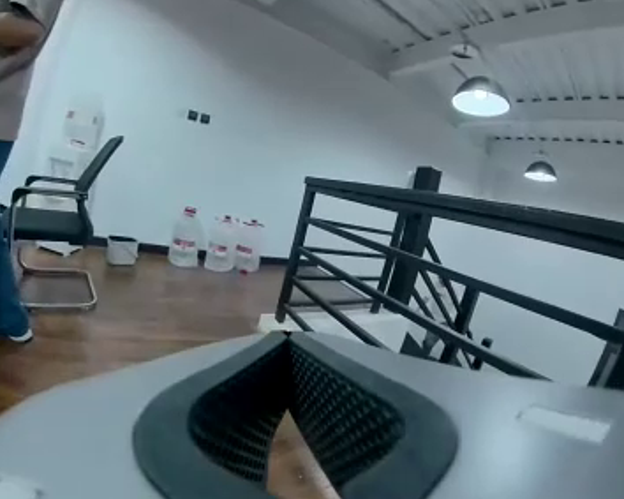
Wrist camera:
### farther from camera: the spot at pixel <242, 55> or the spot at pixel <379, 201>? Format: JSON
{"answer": "spot at pixel <242, 55>"}

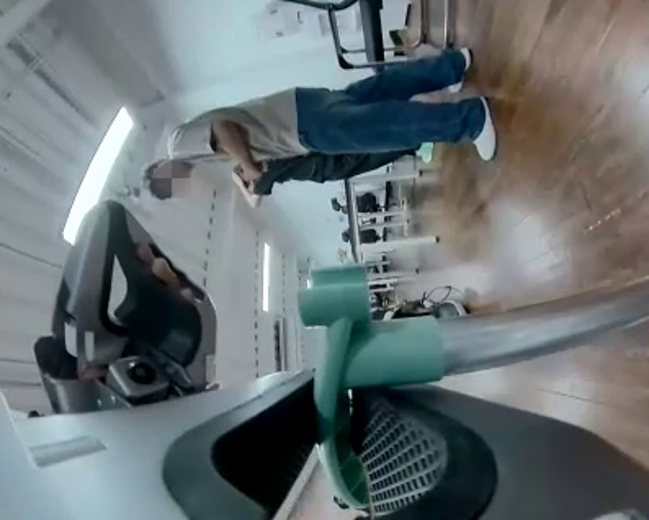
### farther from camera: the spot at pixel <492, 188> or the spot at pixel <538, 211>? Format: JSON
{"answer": "spot at pixel <492, 188>"}

